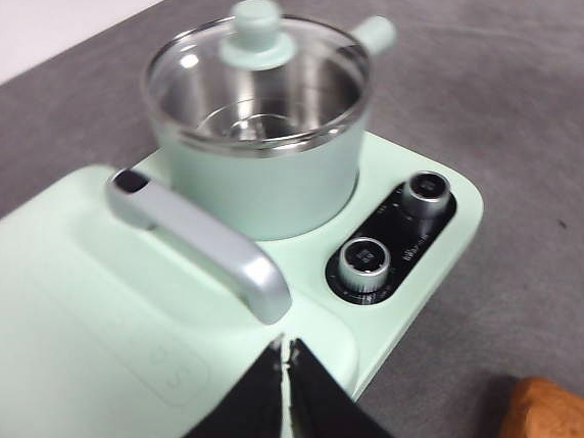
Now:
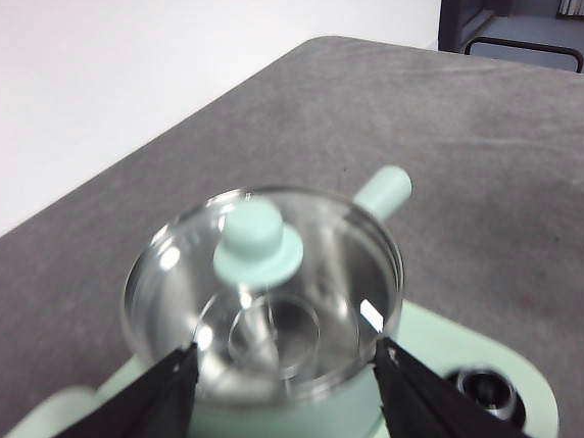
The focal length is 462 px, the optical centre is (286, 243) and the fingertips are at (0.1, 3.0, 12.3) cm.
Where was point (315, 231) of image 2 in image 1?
[306, 59]
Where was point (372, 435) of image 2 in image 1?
[337, 215]
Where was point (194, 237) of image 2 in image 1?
[209, 51]
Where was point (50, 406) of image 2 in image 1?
[77, 174]
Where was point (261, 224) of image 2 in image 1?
[261, 17]
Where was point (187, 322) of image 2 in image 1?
[196, 120]
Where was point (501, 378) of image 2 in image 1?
[441, 179]
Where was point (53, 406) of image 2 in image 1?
[80, 175]
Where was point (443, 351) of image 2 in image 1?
[398, 169]
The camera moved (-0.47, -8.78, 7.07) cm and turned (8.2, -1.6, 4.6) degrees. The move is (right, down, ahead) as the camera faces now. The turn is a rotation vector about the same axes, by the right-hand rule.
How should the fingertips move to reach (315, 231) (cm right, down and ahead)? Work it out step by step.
Same point in image 1: (306, 59)
Lens distortion: small
Without the rotation = (306, 59) rotated by (-8.2, 1.6, -4.6) degrees = (306, 130)
Shift in y = 130 - 231 = -101 px
Pixels from centre = 130 - 243 = -113 px
Depth = (focal length * move down - pixels from centre * move ahead) / shift = (462 * (-8.78) - (-113) * 7.07) / (-101) = (-4056.36 - (-798.91)) / (-101) = -3257.45 / (-101) = 32.3 cm
Right of the camera = (x - centre x) * depth / focal length = (315 - 286) * 32.3 / 462 = 2.0 cm
Down from the camera = (y - centre y) * depth / focal length = (231 - 243) * 32.3 / 462 = -0.8 cm
From the fingertips = (right, down, depth) - fingertips = (2.0, -0.8, 32.3) - (0.1, 3.0, 12.3) = (1.9, -3.8, 20.0) cm
Is that point where the fingertips would close? no
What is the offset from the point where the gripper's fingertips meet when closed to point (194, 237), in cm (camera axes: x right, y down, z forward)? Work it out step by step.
Same point in image 1: (209, 51)
Lens distortion: small
Without the rotation = (209, 51) rotated by (-8.2, 1.6, -4.6) degrees = (214, 131)
Shift in y = 131 - 237 = -106 px
Pixels from centre = 131 - 243 = -112 px
Depth = (focal length * move down - pixels from centre * move ahead) / shift = (462 * (-8.78) - (-112) * 7.07) / (-106) = (-4056.36 - (-791.84)) / (-106) = -3264.52 / (-106) = 30.8 cm
Right of the camera = (x - centre x) * depth / focal length = (194 - 286) * 30.8 / 462 = -6.1 cm
Down from the camera = (y - centre y) * depth / focal length = (237 - 243) * 30.8 / 462 = -0.4 cm
From the fingertips = (right, down, depth) - fingertips = (-6.1, -0.4, 30.8) - (0.1, 3.0, 12.3) = (-6.2, -3.4, 18.5) cm
Is that point where the fingertips would close? no
